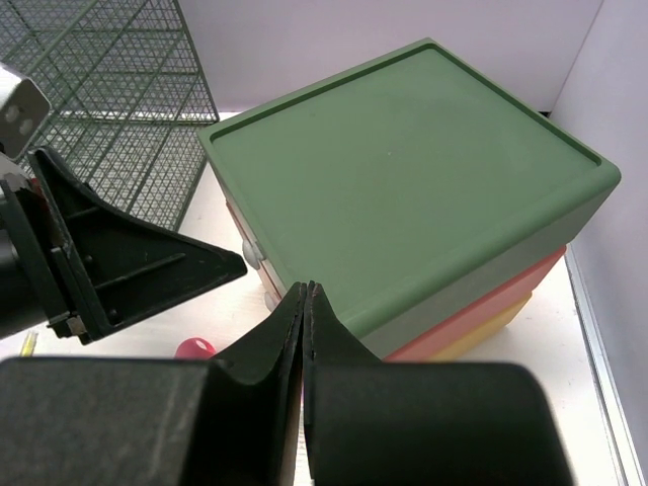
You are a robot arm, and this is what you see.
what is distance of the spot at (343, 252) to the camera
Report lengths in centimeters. 21.1 cm
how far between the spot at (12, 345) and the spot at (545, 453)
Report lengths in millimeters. 560 mm
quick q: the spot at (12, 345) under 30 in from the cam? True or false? true
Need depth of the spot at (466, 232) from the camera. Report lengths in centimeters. 21.1 cm
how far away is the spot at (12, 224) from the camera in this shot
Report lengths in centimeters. 18.7 cm
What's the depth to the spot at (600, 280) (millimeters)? 426 mm
